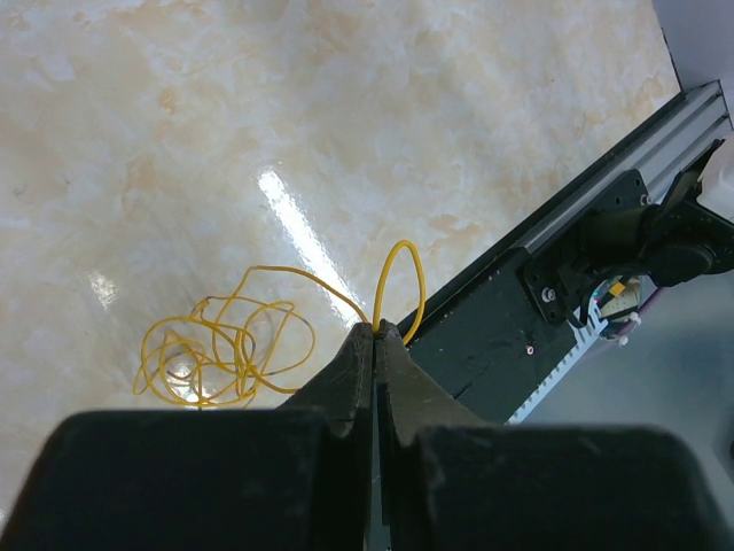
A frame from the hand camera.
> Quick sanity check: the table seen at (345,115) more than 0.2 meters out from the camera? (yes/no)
Yes.
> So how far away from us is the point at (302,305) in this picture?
Roughly 0.308 meters from the viewpoint.
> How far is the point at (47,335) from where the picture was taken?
Maybe 0.241 meters.
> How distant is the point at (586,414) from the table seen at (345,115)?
It comes to 0.362 meters.
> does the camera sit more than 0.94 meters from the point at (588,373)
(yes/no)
No.
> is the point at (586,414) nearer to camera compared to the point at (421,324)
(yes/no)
No.
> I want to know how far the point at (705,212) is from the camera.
Maybe 0.302 meters.
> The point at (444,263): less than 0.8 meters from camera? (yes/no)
Yes.
